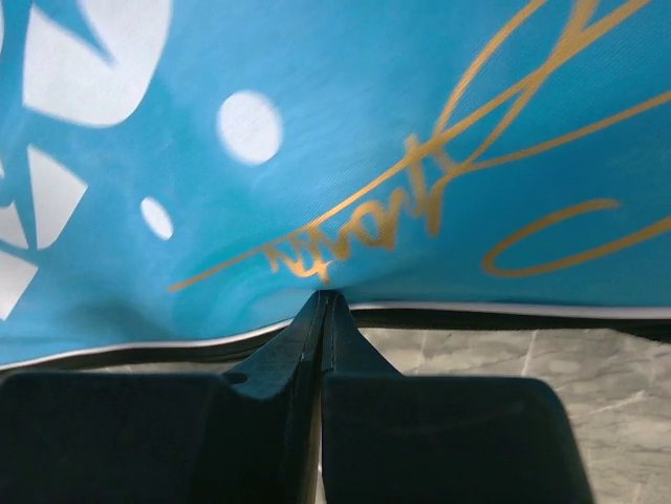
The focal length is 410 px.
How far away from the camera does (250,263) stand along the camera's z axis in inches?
5.89

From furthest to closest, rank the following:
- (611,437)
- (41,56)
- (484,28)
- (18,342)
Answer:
(18,342) → (611,437) → (41,56) → (484,28)

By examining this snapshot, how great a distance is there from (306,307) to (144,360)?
130mm

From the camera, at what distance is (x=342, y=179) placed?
0.122 metres

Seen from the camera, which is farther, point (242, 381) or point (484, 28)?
point (484, 28)

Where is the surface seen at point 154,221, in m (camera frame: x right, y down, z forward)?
(-0.069, -0.011, 0.151)

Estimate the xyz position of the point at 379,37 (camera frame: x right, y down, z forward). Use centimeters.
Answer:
(0.9, -5.2, 10.0)

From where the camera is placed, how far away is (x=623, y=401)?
0.150 m

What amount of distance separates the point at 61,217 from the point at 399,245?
5.30 inches

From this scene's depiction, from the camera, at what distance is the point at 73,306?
0.198m

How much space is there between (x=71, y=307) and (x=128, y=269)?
5.6cm

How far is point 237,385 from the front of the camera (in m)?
0.067

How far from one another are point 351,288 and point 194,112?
0.076 m

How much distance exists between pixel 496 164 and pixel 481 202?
0.039ft

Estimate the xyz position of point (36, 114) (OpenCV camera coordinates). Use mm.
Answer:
(-104, -46, 138)

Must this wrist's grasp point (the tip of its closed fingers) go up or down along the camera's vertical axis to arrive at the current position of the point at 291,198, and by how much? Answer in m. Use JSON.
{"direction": "up", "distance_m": 0.034}

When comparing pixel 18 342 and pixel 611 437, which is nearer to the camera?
pixel 611 437

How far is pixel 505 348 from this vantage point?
0.522 feet

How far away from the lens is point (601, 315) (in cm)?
13.2

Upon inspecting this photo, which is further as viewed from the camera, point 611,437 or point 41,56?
point 611,437

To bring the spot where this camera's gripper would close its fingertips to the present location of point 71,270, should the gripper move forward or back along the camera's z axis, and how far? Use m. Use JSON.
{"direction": "forward", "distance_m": 0.032}

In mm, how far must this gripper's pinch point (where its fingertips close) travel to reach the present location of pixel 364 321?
18

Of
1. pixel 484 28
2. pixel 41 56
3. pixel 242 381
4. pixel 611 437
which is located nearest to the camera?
pixel 242 381

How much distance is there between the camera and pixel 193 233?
149mm

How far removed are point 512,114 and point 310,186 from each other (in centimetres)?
5.9

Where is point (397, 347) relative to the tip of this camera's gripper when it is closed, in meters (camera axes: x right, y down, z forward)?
(0.029, 0.025, 0.034)

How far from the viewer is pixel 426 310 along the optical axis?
147 millimetres
